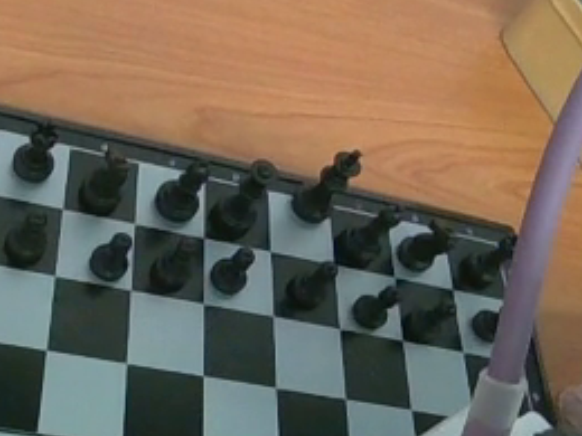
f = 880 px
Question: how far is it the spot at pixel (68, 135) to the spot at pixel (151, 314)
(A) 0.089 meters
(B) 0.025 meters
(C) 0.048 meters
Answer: (A) 0.089 meters

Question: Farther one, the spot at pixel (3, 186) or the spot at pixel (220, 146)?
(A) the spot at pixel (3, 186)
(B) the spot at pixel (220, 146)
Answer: (B) the spot at pixel (220, 146)

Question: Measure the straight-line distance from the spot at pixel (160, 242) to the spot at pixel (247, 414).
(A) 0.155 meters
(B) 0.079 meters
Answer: (B) 0.079 meters

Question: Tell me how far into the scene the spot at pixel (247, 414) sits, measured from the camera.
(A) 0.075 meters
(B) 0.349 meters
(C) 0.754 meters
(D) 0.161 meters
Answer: (B) 0.349 meters

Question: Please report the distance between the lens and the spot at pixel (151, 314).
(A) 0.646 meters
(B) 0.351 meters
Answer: (B) 0.351 meters

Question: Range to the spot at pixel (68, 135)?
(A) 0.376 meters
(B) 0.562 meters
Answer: (A) 0.376 meters

